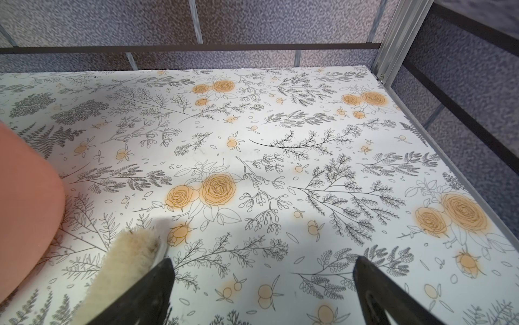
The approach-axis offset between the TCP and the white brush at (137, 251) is 3.2 cm.
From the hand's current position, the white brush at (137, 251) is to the left.
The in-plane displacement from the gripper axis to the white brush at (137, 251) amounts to 9.5 cm to the left and 2.8 cm down.
